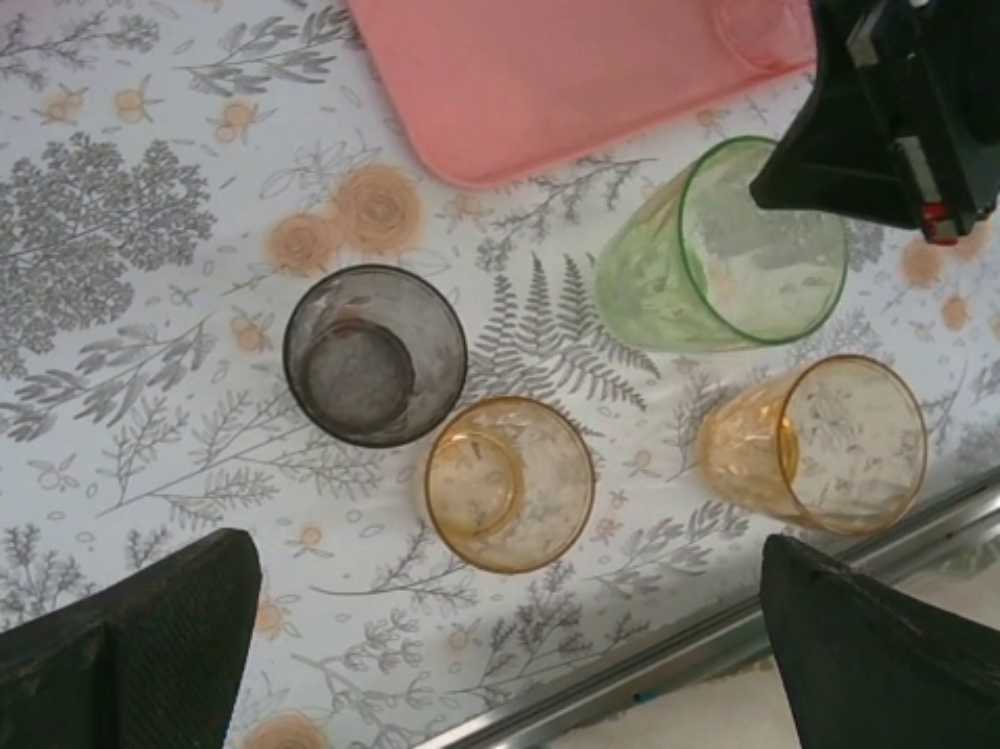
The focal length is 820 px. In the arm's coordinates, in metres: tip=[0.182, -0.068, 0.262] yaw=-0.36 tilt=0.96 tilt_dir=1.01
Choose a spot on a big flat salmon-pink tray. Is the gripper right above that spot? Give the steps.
Big flat salmon-pink tray: pixel (548, 46)
Spot straight below the gripper: (363, 518)
Error right in the picture ≈ 0.091 m
Error up in the picture ≈ 0.248 m
Picture right, in the arm's axes = (cos(yaw), sin(yaw)) = (cos(-0.36), sin(-0.36)) = (0.936, -0.352)
Picture up, in the arm's axes = (-sin(yaw), cos(yaw)) = (0.352, 0.936)
Move = error right × picture right + error up × picture up = 0.091 × (0.936, -0.352) + 0.248 × (0.352, 0.936) = (0.172, 0.200) m
Goal = tip + move = (0.182, -0.068) + (0.172, 0.200) = (0.354, 0.132) m
Length of the move = √(0.172² + 0.200²) = 0.264 m
Lined up (within 0.02 m)? 0.264 ≥ 0.02, so no
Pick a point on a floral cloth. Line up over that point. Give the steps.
Floral cloth: pixel (30, 236)
Spot straight below the gripper: (363, 518)
Error right in the picture ≈ -0.150 m
Error up in the picture ≈ 0.124 m
Picture right, in the arm's axes = (cos(yaw), sin(yaw)) = (cos(-0.36), sin(-0.36)) = (0.936, -0.352)
Picture up, in the arm's axes = (-sin(yaw), cos(yaw)) = (0.352, 0.936)
Move = error right × picture right + error up × picture up = -0.150 × (0.936, -0.352) + 0.124 × (0.352, 0.936) = (-0.097, 0.169) m
Goal = tip + move = (0.182, -0.068) + (-0.097, 0.169) = (0.085, 0.101) m
Length of the move = √((-0.097)² + 0.169²) = 0.195 m
Lined up already (within 0.02 m)? 0.195 ≥ 0.02, so no
